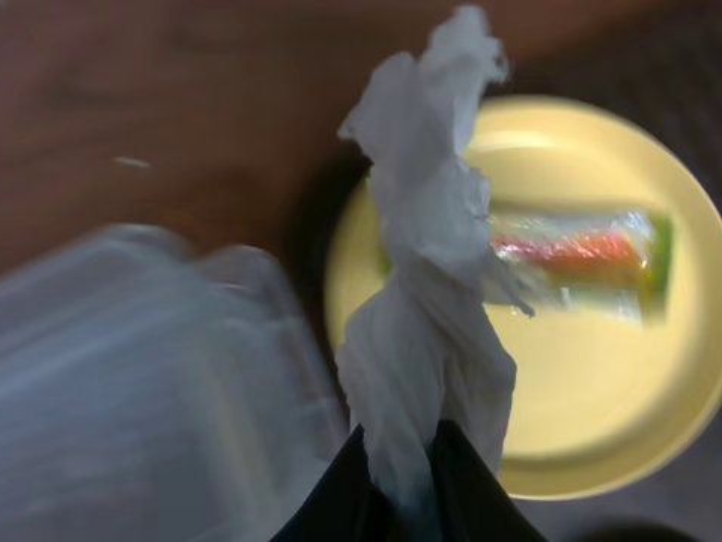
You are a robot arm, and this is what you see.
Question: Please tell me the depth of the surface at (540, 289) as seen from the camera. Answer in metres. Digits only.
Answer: 0.231

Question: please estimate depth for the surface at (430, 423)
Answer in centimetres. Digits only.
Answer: 7.8

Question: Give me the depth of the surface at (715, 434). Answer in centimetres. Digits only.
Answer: 21.0

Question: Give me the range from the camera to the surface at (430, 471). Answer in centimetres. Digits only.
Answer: 7.3

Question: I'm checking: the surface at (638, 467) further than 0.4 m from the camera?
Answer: No

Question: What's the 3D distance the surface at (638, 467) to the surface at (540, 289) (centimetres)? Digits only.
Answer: 8.8

